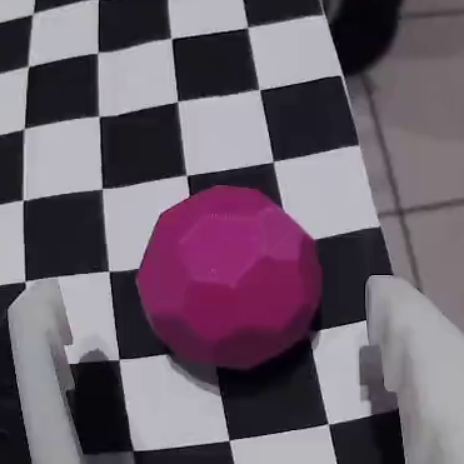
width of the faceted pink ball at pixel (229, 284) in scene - 3.3 centimetres.
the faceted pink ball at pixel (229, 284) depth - 11.1 centimetres.
